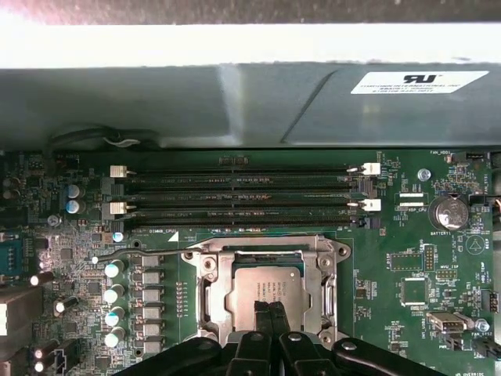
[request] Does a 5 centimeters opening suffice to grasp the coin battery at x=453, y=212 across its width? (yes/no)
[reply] Yes.
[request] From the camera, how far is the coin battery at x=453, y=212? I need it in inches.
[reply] Roughly 7 inches from the viewpoint.
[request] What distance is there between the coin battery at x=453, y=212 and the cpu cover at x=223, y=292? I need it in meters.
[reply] Looks like 0.15 meters.
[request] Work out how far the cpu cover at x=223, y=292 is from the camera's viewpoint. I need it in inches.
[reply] 7 inches from the camera.
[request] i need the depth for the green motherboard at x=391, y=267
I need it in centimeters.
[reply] It's roughly 19 centimeters from the lens.
